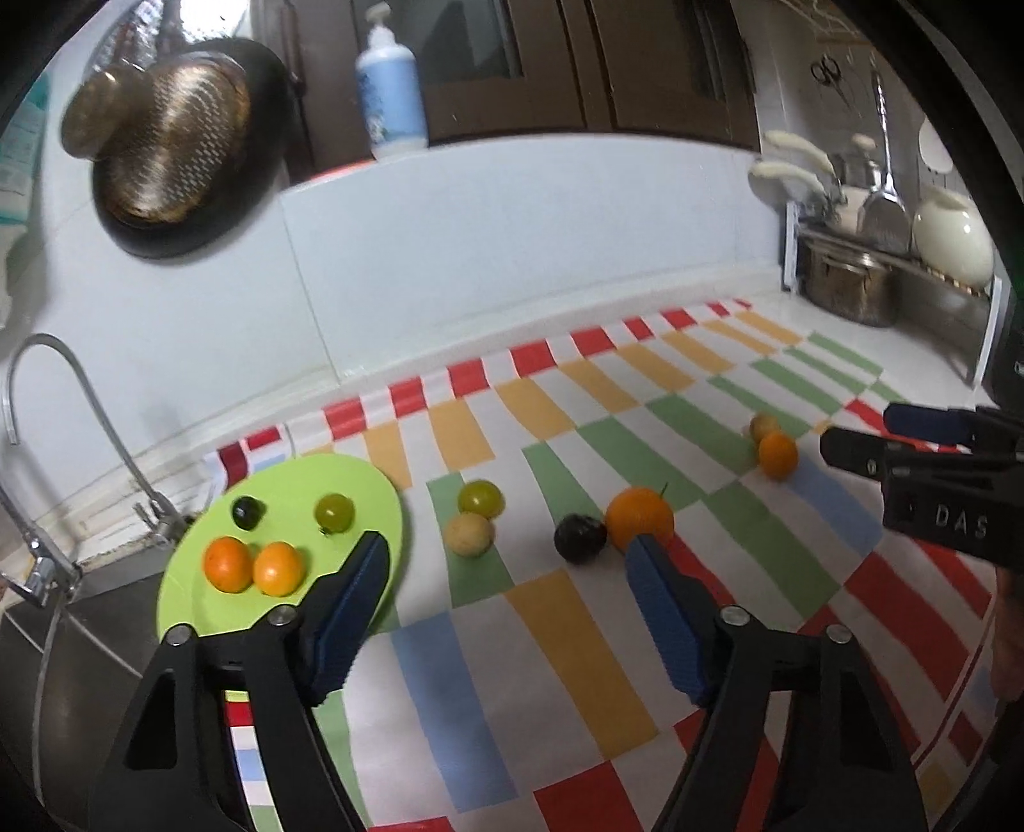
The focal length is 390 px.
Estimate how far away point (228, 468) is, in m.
0.346
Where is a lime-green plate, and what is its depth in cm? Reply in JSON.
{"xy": [289, 489], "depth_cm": 29.4}
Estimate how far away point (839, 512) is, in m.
0.192
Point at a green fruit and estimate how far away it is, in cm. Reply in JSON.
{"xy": [336, 512], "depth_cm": 24.6}
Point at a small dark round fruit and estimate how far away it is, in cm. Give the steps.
Position in the image: (581, 536)
Edge pixels: (564, 558), (593, 518)
Span in the image = √((593 - 564)² + (558 - 518)²) = 49 px
Actual span ≈ 2.7 cm
Depth = focal length · actual span / span in the image = 390 · 2.7 / 49 = 21.5 cm
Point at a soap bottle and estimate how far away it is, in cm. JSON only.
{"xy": [400, 116], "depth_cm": 27.4}
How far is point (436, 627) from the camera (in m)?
0.193
